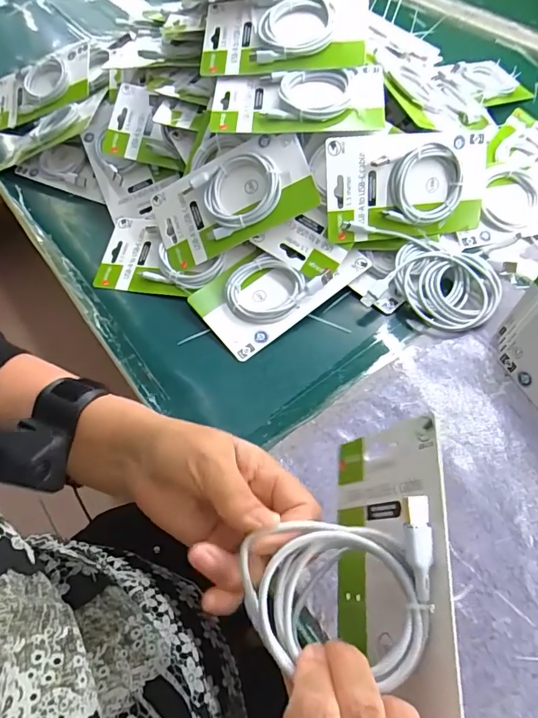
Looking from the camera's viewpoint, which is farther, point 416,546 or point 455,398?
point 455,398

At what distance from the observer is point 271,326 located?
1.536 feet

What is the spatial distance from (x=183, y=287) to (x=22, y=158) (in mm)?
358

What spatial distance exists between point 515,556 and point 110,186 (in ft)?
1.903

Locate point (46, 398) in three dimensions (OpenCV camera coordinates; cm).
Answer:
(-14.8, 2.6, 30.3)

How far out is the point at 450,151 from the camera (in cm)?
46.6

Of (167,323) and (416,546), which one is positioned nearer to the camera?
(416,546)

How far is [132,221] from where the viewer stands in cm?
55.1

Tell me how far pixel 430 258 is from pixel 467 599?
1.051 ft

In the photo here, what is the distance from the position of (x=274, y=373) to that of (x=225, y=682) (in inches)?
10.45

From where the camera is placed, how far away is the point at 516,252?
1.673 feet

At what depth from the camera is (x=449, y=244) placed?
511 mm

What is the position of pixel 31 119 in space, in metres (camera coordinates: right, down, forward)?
(-0.363, -0.366, 0.698)

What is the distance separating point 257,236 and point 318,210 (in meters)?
0.069

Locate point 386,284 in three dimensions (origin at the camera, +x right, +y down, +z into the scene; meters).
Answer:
(0.121, -0.077, 0.469)

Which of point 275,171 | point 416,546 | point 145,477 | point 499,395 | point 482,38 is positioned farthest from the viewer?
point 482,38

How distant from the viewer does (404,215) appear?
47.7cm

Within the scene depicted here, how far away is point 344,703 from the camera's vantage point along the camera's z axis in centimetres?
17.6

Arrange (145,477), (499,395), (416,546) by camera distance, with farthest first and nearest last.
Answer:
(499,395)
(145,477)
(416,546)

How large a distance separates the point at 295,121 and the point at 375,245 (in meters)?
0.151

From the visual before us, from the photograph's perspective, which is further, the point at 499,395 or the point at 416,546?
the point at 499,395

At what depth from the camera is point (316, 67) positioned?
1.593 ft

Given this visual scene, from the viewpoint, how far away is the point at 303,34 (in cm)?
48.7
